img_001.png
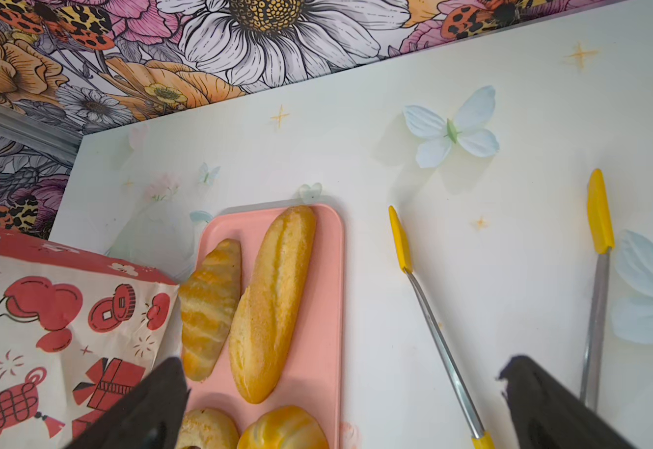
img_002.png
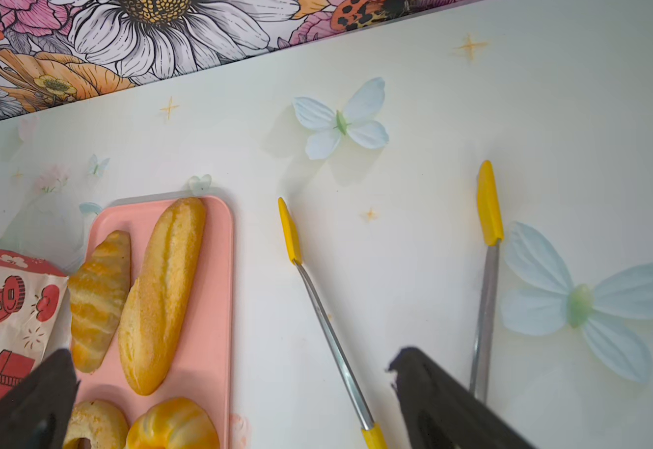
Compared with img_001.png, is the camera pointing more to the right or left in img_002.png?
Right.
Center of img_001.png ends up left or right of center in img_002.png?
Left.
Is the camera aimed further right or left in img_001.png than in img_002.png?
Left.
